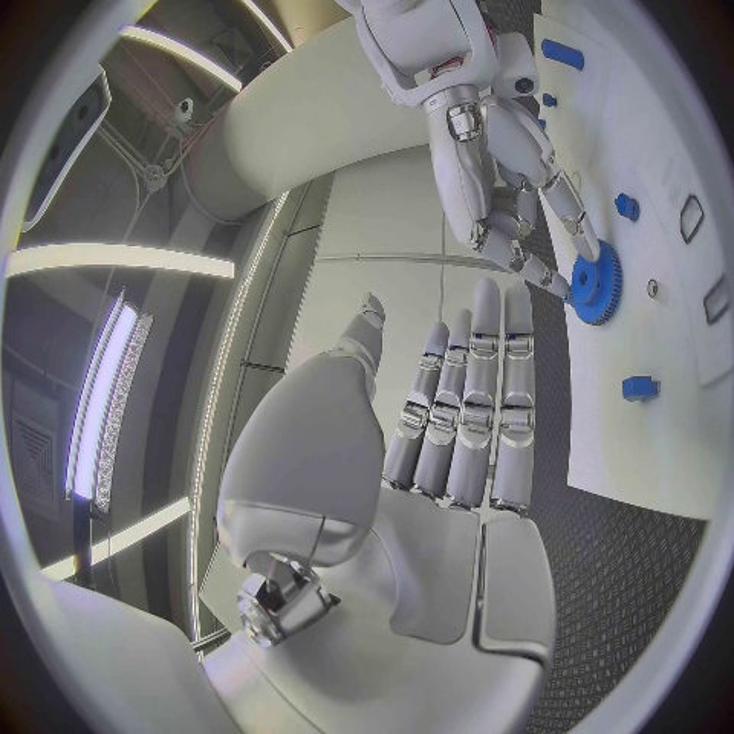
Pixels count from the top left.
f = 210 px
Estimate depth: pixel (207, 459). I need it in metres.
~1.29 meters

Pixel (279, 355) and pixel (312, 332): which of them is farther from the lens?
pixel (279, 355)

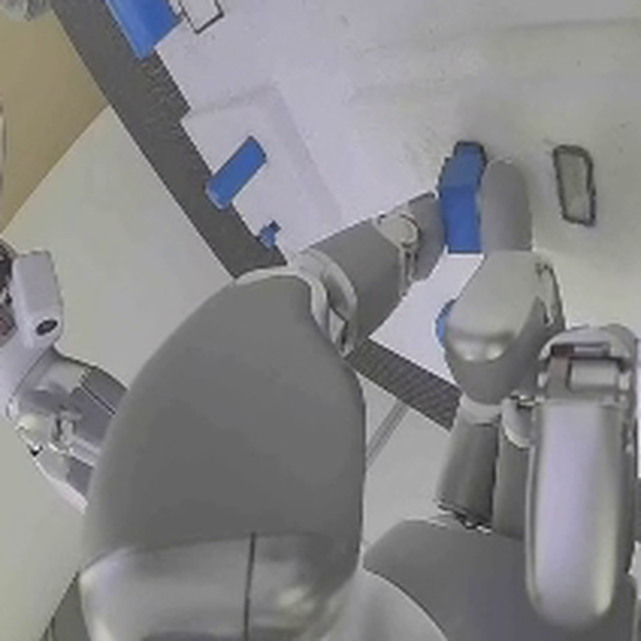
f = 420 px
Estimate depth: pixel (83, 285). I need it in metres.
~1.40 meters

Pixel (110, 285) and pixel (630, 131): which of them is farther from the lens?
pixel (110, 285)

